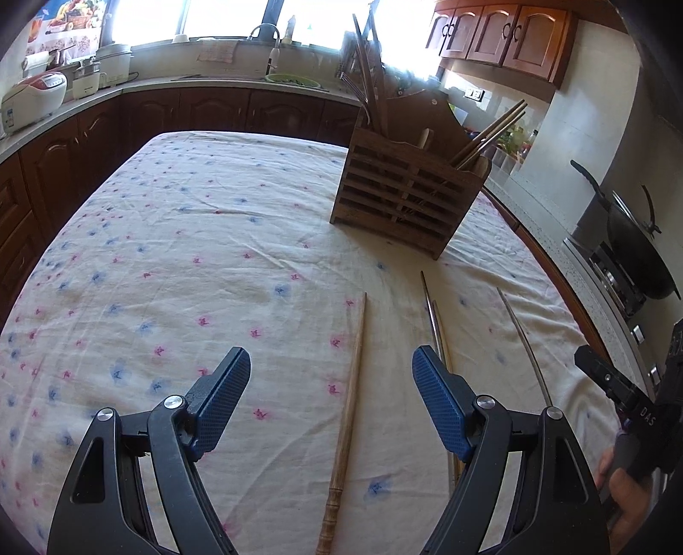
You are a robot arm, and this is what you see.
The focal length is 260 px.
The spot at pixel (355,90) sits 7.6 inches from the camera.
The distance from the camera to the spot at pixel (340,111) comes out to 42.1 inches.
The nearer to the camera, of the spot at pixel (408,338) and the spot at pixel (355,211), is the spot at pixel (408,338).
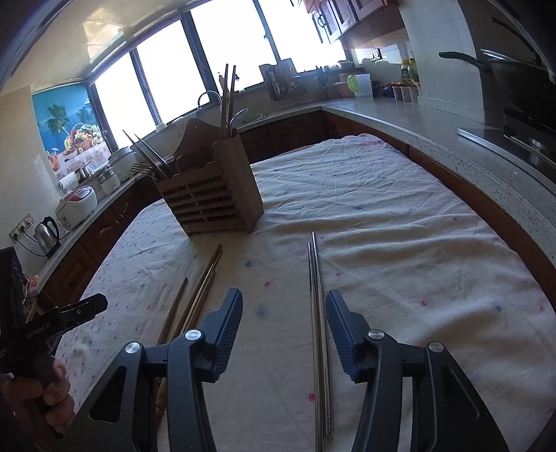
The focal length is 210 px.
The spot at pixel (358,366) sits 2.5 inches from the camera.
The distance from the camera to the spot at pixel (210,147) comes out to 11.8 inches.
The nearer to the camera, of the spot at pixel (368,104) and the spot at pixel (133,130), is the spot at pixel (368,104).
